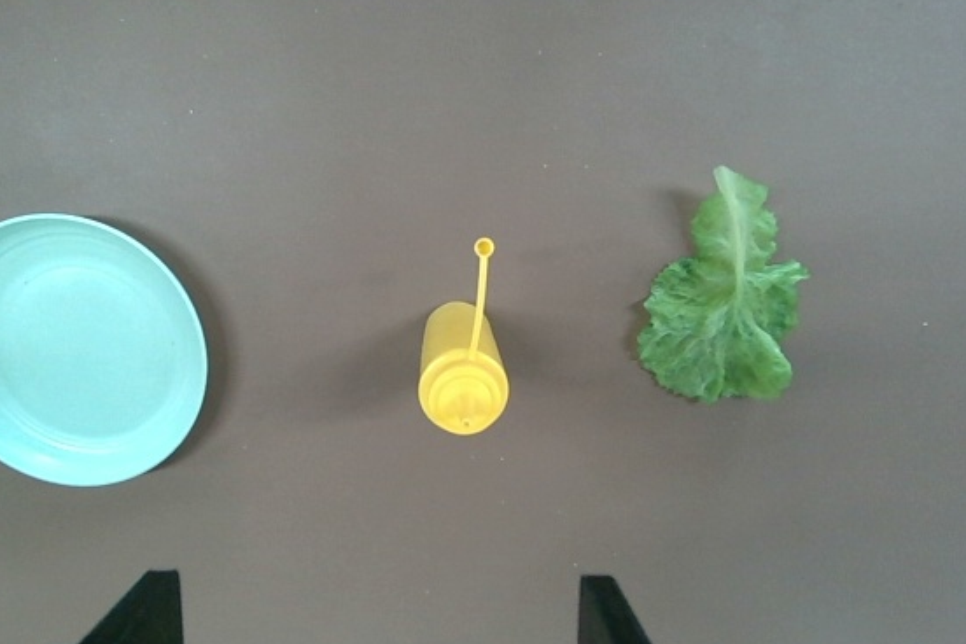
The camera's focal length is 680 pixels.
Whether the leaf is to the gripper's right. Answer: Yes.
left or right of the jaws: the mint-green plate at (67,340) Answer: Left.
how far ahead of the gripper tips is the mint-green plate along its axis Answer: 335 millimetres.
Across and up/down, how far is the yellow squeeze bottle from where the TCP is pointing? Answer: Right by 29 millimetres, up by 20 millimetres.
